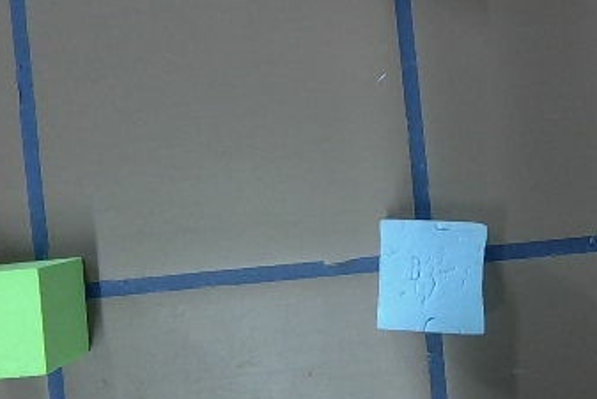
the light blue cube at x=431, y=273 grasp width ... 5.6cm.
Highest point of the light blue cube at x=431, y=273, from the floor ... 5.9cm.
